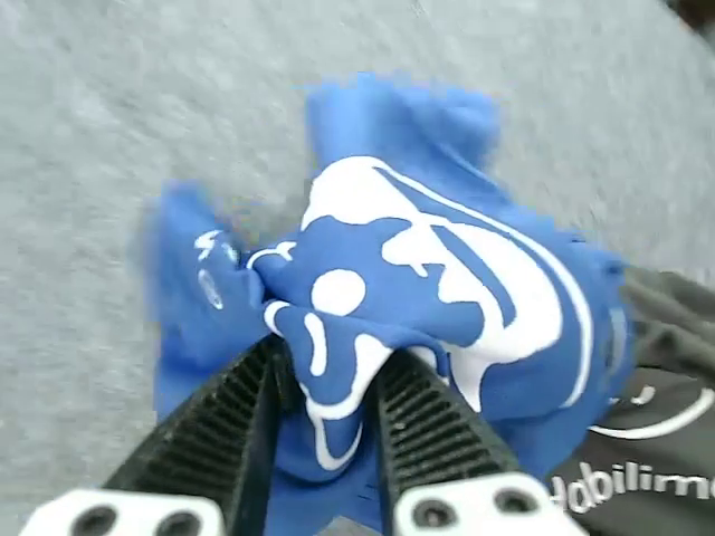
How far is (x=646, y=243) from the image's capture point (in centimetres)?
29.7

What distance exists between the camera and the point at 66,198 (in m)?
0.257

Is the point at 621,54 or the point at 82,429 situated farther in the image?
the point at 621,54

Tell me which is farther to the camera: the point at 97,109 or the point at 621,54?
the point at 621,54

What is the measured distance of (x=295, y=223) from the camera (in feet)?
0.899

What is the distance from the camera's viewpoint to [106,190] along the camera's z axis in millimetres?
261

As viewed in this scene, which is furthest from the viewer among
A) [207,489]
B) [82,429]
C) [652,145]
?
[652,145]

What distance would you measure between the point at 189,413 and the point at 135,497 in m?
0.023

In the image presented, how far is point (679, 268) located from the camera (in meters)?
0.297

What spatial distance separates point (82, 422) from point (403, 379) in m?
0.202

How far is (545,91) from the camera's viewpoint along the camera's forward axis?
0.998ft

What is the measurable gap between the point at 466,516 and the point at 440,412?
0.087 ft

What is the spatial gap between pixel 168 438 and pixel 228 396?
0.055ft

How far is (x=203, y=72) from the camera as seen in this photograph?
0.916ft

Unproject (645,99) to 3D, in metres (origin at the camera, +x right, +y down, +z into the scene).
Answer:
(0.183, -0.100, 0.312)

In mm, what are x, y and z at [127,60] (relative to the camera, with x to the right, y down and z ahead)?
(-118, -109, 275)

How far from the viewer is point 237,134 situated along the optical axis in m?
0.276

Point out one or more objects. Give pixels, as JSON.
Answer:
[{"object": "blue shirt", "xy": [447, 257]}]
